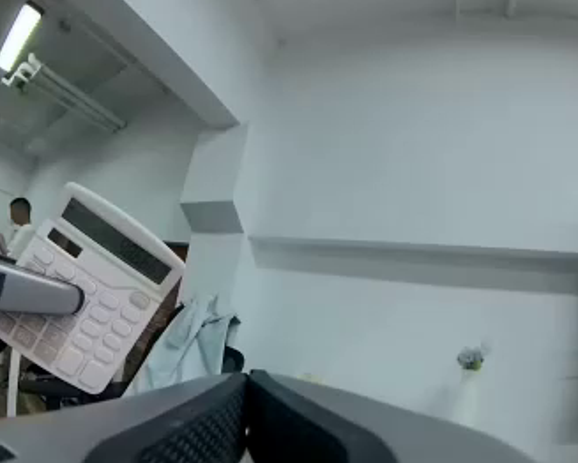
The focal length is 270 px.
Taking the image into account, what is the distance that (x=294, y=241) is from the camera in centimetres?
142.8

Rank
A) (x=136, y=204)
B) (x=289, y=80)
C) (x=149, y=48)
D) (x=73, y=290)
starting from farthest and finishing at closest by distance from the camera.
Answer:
(x=136, y=204)
(x=289, y=80)
(x=149, y=48)
(x=73, y=290)

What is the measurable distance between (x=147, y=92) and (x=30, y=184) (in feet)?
12.912

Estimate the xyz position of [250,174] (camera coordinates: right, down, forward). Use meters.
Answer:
(-0.217, -0.328, 1.487)

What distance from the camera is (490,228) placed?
1.023 metres

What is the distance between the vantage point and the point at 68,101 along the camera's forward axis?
91.57 inches

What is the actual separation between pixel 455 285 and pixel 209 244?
1.314 metres

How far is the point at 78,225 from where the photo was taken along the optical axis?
17.0 centimetres

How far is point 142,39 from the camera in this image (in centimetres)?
101.7

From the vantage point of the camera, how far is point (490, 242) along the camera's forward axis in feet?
3.308

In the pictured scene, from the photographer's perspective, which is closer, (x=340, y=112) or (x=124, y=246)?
(x=124, y=246)

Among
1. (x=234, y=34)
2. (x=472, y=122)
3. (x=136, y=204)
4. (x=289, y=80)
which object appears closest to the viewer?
(x=472, y=122)

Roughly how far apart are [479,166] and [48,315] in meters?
1.492

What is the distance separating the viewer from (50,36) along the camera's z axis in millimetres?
1711

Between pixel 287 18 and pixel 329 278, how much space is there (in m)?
1.940

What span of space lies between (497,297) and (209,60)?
6.135ft

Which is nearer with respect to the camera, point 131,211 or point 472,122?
point 472,122

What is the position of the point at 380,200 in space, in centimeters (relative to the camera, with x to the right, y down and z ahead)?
(43.8, -14.8, 125.4)

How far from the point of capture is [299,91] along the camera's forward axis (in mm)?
1697

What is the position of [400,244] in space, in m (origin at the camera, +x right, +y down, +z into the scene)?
(0.515, 0.058, 1.203)

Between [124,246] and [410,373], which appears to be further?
[410,373]

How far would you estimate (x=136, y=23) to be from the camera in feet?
3.050

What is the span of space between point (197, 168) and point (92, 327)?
151.3 centimetres
